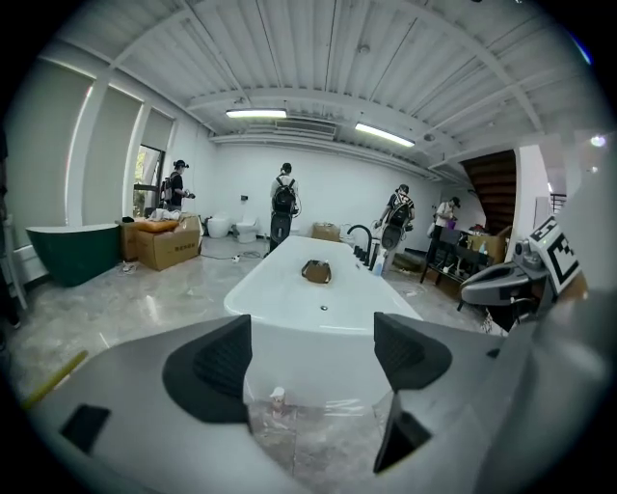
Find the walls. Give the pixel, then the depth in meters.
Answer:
(329, 188), 3.498 meters

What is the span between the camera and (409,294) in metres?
1.879

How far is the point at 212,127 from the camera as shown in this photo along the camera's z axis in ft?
8.205

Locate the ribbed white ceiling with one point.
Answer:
(289, 48)

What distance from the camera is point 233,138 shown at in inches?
110.02

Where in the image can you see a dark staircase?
(494, 183)

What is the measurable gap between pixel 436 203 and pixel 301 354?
17.243 feet

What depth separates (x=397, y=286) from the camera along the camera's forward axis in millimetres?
2167

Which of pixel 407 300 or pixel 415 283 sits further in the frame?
pixel 415 283

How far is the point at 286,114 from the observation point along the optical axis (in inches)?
79.72

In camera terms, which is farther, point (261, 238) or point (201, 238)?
point (261, 238)

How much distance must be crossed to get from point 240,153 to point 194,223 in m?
2.584

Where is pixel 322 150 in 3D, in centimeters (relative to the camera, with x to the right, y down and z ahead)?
(27.3, -232.9, 321.4)

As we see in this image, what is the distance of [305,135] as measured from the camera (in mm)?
2733

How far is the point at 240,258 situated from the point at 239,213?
6.022ft

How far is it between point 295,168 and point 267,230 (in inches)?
68.32

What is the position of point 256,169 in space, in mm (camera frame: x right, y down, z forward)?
(-1401, -1957, 3363)

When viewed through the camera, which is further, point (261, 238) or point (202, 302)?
point (261, 238)

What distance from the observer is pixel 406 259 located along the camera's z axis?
329.7 cm

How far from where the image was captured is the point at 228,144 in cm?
316.9
